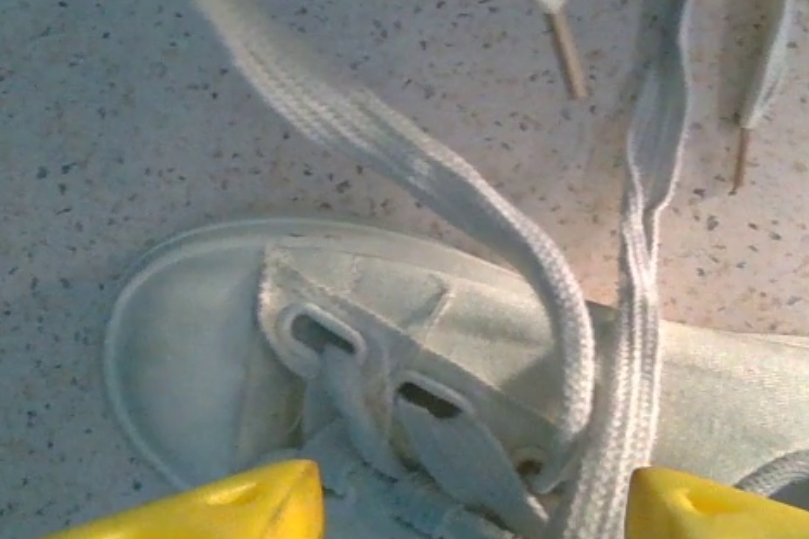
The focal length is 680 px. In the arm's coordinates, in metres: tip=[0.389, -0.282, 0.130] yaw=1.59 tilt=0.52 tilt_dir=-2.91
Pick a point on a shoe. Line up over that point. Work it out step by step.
Shoe: pixel (429, 361)
Going straight down, the gripper lands at: (501, 427)
Error right in the image ≈ -0.017 m
Error up in the image ≈ 0.012 m
Image right, in the arm's axes = (cos(yaw), sin(yaw)) = (cos(1.59), sin(1.59)) = (-0.019, 1.000)
Image up, in the arm's axes = (-sin(yaw), cos(yaw)) = (-1.000, -0.019)
Move = error right * image right + error up * image up = -0.017 * (-0.019, 1.000) + 0.012 * (-1.000, -0.019) = (-0.012, -0.017) m
Goal = tip + move = (0.389, -0.282) + (-0.012, -0.017) = (0.377, -0.299) m
Distance to move = sqrt((-0.012)^2 + (-0.017)^2) = 0.021 m
Already lined up (within 0.02 m)? 0.021 >= 0.02, so no
